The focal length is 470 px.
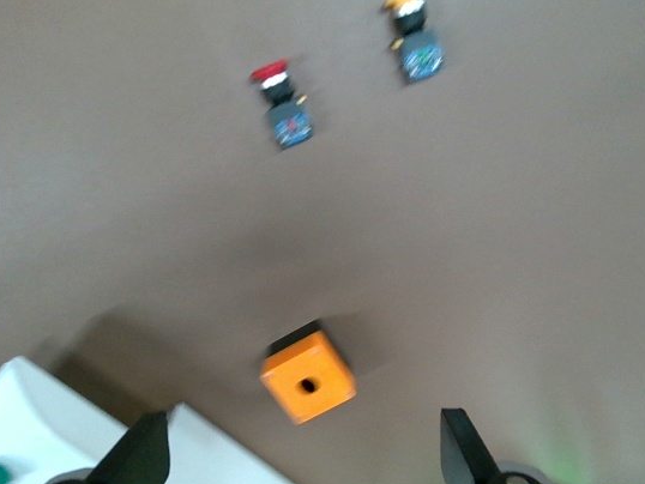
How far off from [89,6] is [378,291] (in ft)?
1.357

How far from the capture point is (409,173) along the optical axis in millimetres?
498

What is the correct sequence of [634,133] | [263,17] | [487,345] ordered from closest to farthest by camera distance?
[263,17] < [634,133] < [487,345]

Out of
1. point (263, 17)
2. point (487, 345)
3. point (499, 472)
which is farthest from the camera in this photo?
point (487, 345)

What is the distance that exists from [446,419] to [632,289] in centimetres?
52.5

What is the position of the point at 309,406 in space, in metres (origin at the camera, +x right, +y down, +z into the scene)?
(-0.014, 0.187, 0.521)

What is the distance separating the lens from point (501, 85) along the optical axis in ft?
1.537

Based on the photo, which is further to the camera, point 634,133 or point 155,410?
point 155,410

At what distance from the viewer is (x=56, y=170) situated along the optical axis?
1.631 ft

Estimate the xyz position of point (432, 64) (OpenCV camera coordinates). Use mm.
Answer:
(104, -168, 436)

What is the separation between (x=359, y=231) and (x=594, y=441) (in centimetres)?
44.8

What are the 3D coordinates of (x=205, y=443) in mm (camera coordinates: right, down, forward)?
(-142, 246, 562)

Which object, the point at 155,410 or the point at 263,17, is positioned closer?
the point at 263,17

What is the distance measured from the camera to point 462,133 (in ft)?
1.588

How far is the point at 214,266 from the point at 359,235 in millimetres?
169

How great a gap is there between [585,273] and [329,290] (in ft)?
0.995

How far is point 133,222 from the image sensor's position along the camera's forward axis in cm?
51.6

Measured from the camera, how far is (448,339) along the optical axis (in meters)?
0.564

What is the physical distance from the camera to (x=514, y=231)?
0.519 meters

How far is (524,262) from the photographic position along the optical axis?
53.1cm

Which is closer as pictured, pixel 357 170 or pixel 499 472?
pixel 499 472

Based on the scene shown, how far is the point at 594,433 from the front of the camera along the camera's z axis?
0.611 metres

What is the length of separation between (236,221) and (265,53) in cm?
17.6
